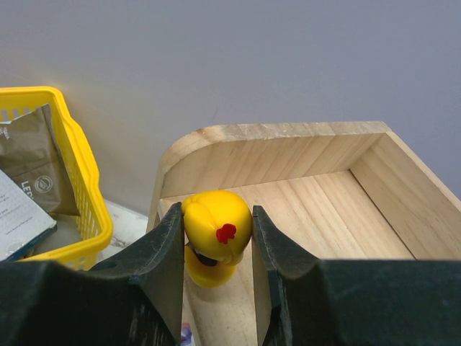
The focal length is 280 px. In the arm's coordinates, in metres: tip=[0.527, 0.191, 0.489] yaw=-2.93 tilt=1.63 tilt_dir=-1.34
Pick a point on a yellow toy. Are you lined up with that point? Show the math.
Yellow toy: pixel (218, 221)
Going straight down, the gripper lands at: (220, 211)
Error right in the picture ~ -0.005 m
Error up in the picture ~ -0.016 m
Picture right, in the arm's axes = (cos(yaw), sin(yaw)) = (cos(-2.93), sin(-2.93)) = (-0.978, -0.210)
Picture up, in the arm's axes = (-sin(yaw), cos(yaw)) = (0.210, -0.978)
Move = error right * picture right + error up * picture up = -0.005 * (-0.978, -0.210) + (-0.016) * (0.210, -0.978) = (0.002, 0.017) m
Goal = tip + move = (0.527, 0.191) + (0.002, 0.017) = (0.529, 0.208) m
Length of the move = sqrt(0.002**2 + 0.017**2) = 0.017 m
Lined up (within 0.02 m)? 0.017 < 0.02, so yes
